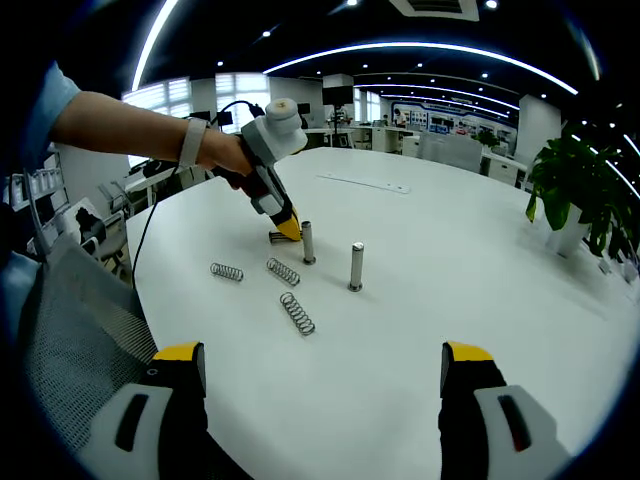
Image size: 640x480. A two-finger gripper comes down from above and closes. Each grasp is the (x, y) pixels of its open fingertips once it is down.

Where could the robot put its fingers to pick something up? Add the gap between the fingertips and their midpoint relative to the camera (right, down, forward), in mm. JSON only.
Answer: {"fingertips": [[279, 320], [310, 306]], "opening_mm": 37, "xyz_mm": [-31, 70, 215]}

